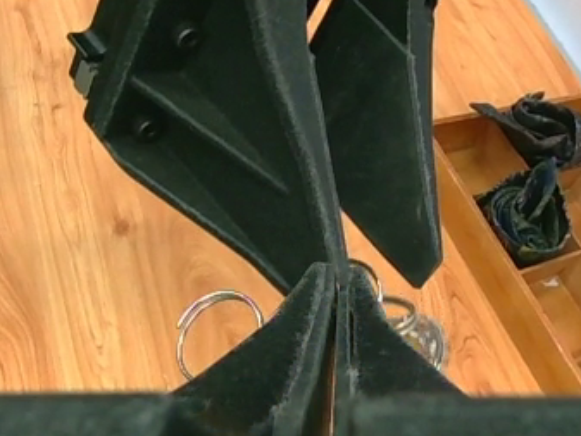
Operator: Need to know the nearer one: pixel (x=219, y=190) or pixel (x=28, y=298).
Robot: pixel (x=219, y=190)
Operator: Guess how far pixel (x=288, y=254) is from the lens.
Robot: roughly 171 mm
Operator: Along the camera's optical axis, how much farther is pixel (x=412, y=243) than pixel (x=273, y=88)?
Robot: roughly 46 mm
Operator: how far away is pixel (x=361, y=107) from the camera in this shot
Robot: roughly 199 mm
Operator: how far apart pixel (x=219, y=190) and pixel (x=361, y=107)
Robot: roughly 51 mm
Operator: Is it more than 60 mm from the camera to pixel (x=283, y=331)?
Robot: yes
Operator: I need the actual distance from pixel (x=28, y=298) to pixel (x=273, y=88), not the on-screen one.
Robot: roughly 401 mm
